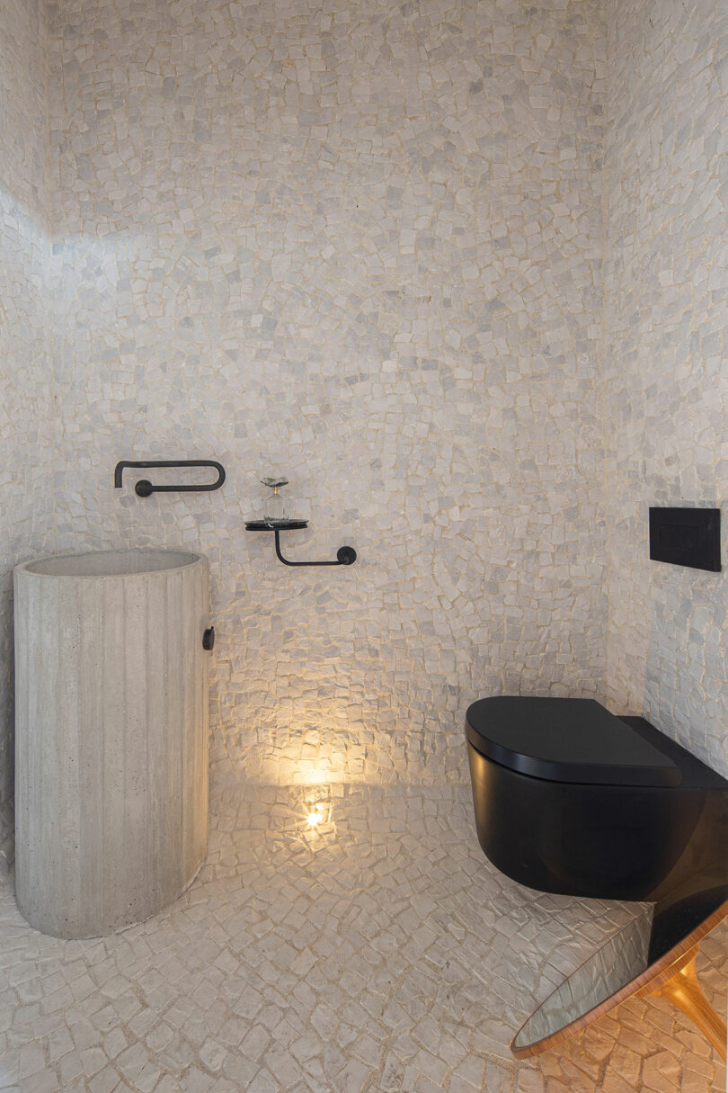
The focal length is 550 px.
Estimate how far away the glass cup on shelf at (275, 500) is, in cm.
164.3
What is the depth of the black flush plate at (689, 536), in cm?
131.2
